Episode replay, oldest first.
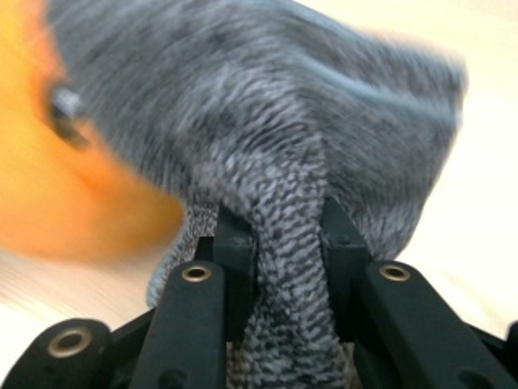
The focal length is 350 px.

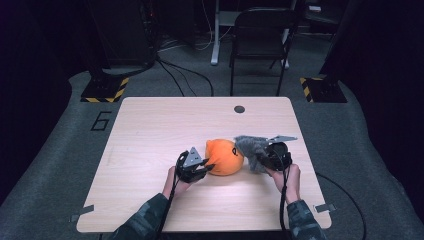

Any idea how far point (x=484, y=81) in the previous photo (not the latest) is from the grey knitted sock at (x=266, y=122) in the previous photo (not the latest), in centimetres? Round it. 22 cm
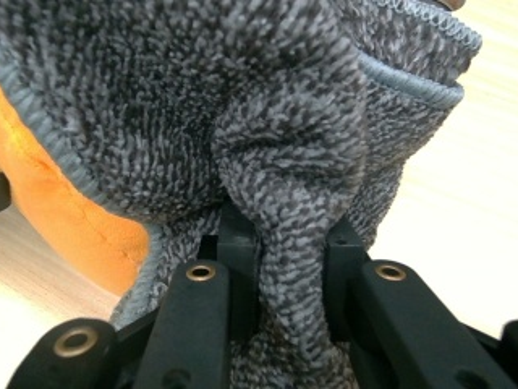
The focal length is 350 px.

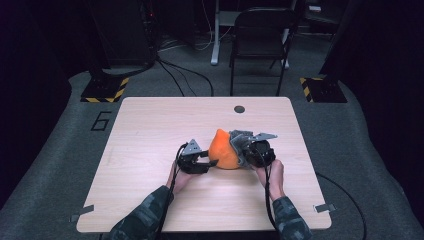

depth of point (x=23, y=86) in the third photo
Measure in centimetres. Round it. 6 cm
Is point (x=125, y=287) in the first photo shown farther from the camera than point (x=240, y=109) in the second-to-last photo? yes
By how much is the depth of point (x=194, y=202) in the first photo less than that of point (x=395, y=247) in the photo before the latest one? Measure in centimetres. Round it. 9 cm
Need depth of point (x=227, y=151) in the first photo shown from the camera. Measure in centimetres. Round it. 8 cm
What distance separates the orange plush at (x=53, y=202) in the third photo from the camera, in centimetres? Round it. 12 cm
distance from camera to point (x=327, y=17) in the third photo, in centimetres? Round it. 6 cm
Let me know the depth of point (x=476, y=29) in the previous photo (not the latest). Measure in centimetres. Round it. 27 cm
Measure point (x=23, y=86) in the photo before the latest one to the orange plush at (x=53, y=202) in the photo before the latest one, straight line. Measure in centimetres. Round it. 7 cm
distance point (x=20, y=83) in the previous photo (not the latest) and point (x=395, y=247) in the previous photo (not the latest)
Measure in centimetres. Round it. 18 cm
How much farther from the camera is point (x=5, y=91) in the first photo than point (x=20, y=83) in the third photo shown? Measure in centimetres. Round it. 7 cm
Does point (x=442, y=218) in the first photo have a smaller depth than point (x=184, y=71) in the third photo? no
